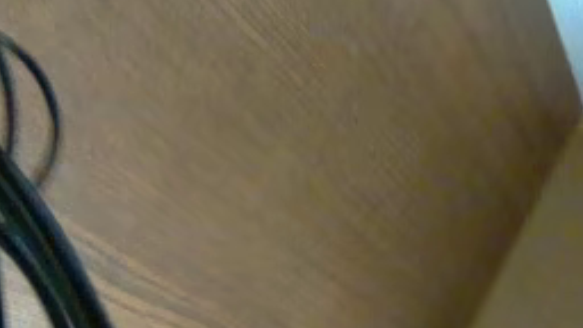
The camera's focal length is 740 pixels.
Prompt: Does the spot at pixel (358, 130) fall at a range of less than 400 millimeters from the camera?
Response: nope

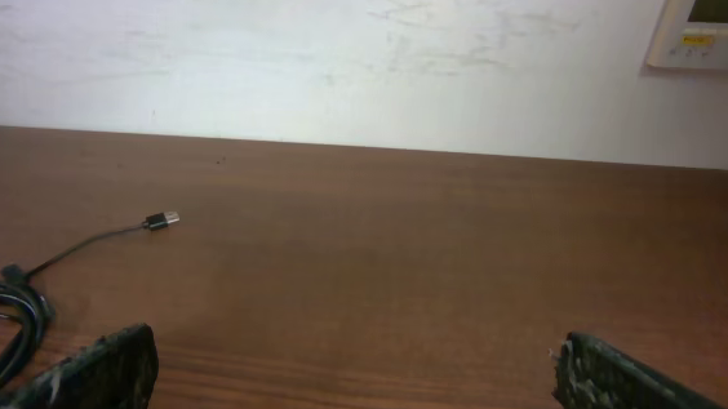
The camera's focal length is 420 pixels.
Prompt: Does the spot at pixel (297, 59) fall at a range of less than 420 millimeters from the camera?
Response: nope

